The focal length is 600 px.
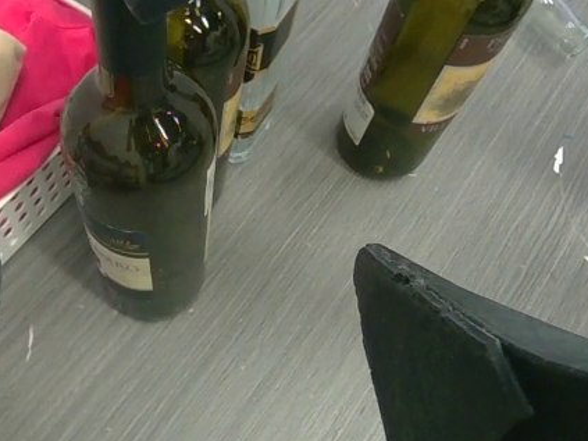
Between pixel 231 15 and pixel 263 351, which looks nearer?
pixel 231 15

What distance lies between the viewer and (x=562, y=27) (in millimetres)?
587

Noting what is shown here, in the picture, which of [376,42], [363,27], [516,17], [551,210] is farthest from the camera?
[363,27]

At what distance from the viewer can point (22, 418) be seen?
1.224 ft

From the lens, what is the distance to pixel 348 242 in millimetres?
476

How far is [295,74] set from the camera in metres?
0.542

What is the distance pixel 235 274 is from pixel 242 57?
177 millimetres

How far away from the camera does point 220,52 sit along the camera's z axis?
306mm

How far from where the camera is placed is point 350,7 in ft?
1.942

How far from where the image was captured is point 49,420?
1.234 ft

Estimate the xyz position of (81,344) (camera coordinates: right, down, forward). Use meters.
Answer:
(-0.146, 0.086, 0.401)

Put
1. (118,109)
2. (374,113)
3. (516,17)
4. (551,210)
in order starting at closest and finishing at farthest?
(118,109), (516,17), (374,113), (551,210)

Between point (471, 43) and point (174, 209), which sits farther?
point (471, 43)

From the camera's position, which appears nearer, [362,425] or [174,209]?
[174,209]

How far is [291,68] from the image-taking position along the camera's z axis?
0.544m

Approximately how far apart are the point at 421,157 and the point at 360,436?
209 millimetres

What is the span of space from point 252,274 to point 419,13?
21.1 centimetres

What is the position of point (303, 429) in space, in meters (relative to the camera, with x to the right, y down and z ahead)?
(0.004, 0.136, 0.408)

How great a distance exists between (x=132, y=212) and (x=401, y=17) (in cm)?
20.9

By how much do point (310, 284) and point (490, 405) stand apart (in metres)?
0.365

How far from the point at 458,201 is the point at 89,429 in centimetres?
32.9

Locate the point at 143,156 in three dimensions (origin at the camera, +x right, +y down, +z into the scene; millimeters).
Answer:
(-64, -27, 249)

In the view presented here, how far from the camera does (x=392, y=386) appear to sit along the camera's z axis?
0.129 metres
